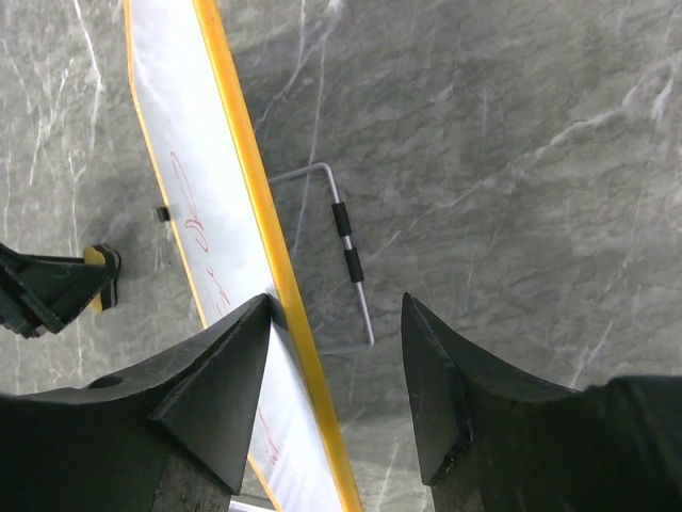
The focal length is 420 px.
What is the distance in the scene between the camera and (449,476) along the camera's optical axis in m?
0.077

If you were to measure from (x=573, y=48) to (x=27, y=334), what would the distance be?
478 mm

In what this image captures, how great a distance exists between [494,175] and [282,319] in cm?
19.6

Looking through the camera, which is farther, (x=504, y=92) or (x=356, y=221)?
(x=356, y=221)

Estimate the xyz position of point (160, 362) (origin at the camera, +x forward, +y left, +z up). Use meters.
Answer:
(0.087, 0.039, -0.023)

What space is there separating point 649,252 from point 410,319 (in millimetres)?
204

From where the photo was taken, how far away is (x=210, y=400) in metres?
0.086

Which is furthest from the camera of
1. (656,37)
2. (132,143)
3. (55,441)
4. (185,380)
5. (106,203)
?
(106,203)

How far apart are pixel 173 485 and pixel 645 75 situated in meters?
0.291

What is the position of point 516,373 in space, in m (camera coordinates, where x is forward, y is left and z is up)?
(0.081, -0.032, -0.023)

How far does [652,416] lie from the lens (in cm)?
3.2

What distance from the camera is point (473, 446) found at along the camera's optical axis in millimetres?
62

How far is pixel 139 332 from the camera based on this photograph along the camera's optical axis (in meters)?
0.463

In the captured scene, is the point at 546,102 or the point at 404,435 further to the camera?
the point at 404,435

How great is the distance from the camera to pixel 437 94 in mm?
281

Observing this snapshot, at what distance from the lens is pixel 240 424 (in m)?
0.109

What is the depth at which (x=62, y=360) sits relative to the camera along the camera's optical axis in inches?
21.34

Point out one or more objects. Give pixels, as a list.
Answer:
- wire stand [352, 256]
